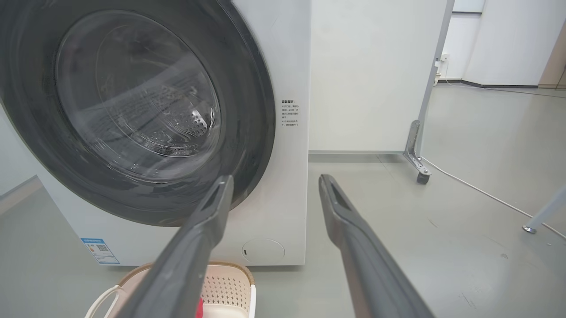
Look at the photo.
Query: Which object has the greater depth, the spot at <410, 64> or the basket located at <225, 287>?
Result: The spot at <410, 64>
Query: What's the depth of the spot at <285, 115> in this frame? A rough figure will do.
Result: 394 mm
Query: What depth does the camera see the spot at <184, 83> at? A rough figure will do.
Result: 395 mm
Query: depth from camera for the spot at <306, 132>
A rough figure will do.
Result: 415 mm
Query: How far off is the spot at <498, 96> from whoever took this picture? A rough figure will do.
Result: 2354 mm
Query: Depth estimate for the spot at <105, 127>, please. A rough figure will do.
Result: 445 mm
